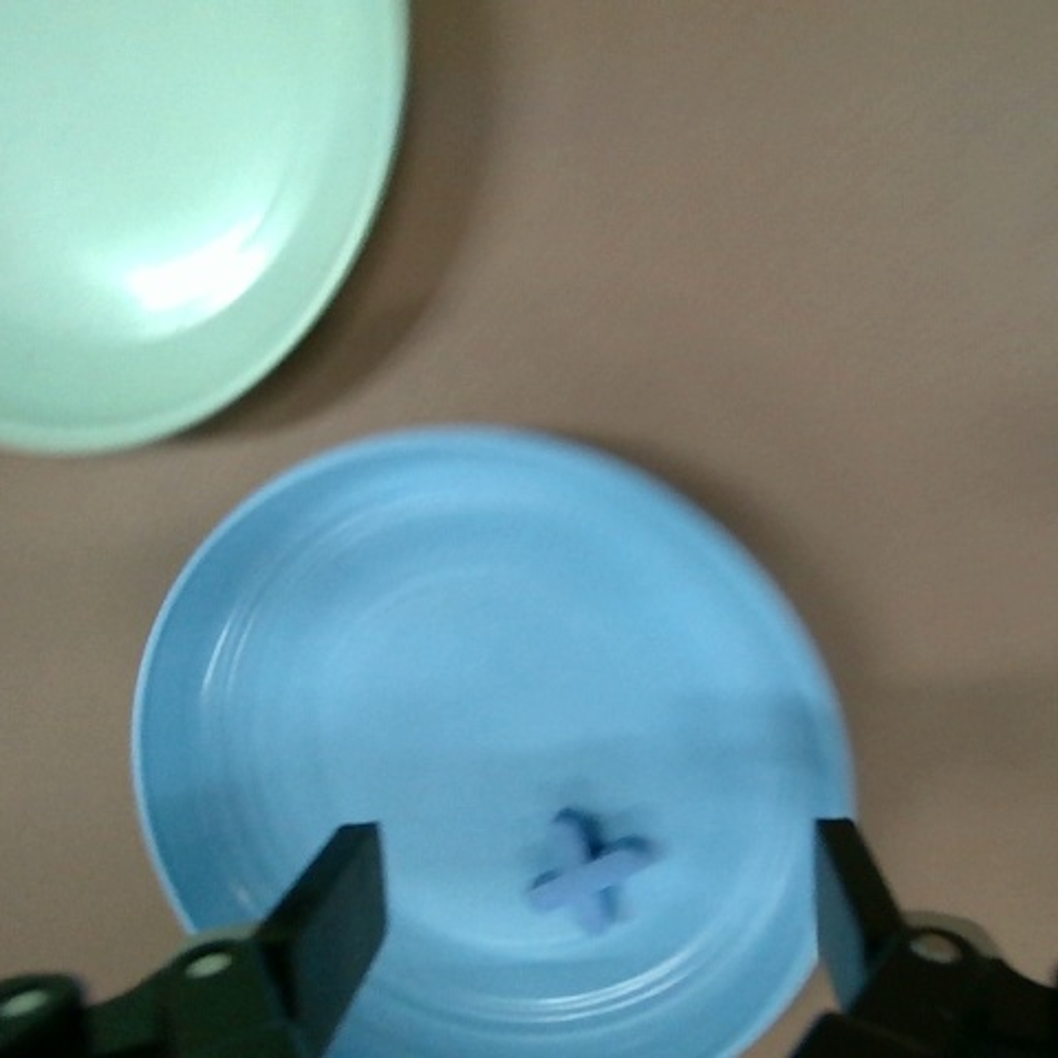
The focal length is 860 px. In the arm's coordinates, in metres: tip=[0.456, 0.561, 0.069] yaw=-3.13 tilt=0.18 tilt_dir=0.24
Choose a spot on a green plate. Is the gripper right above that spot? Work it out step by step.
Green plate: pixel (170, 166)
Going straight down, the gripper lands at: (657, 719)
Gap right in the picture: about -0.135 m
Gap up in the picture: about 0.149 m
Picture right, in the arm's axes = (cos(yaw), sin(yaw)) = (cos(-3.13), sin(-3.13)) = (-1.000, -0.012)
Picture up, in the arm's axes = (-sin(yaw), cos(yaw)) = (0.012, -1.000)
Move = gap right * picture right + gap up * picture up = -0.135 * (-1.000, -0.012) + 0.149 * (0.012, -1.000) = (0.137, -0.147) m
Goal = tip + move = (0.456, 0.561) + (0.137, -0.147) = (0.593, 0.414) m
Length of the move = sqrt(0.137^2 + (-0.147)^2) = 0.201 m
Lined up (within 0.02 m)? 0.201 >= 0.02, so no
